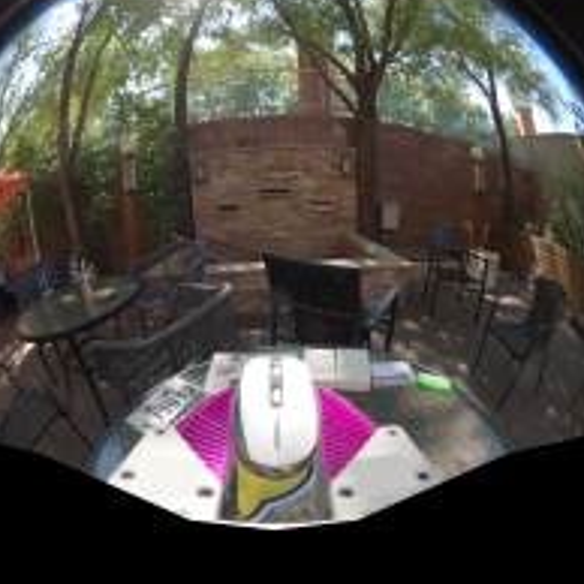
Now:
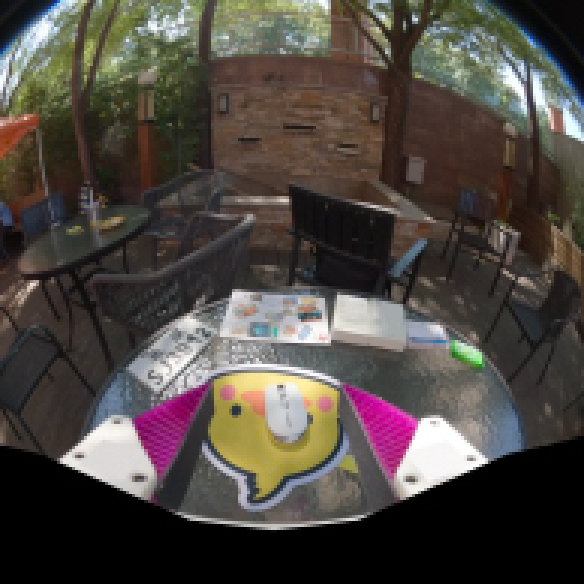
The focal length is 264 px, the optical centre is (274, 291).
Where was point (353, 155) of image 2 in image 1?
[328, 211]
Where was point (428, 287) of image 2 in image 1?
[412, 329]
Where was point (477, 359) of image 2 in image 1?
[444, 385]
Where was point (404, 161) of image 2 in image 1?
[379, 209]
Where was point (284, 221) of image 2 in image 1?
[265, 286]
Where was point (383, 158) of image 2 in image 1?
[358, 210]
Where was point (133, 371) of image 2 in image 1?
[130, 422]
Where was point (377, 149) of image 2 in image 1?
[351, 202]
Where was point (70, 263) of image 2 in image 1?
[67, 330]
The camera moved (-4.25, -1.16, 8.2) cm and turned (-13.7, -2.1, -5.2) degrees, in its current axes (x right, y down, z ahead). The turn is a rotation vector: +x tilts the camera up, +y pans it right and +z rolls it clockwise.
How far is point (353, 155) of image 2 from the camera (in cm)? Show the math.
In image 1: (328, 211)
Lens distortion: too large to triangulate
Estimated depth ≈ 348.2 cm
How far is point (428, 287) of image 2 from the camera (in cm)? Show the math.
In image 1: (412, 329)
Lens distortion: too large to triangulate
Estimated depth ≈ 199.9 cm
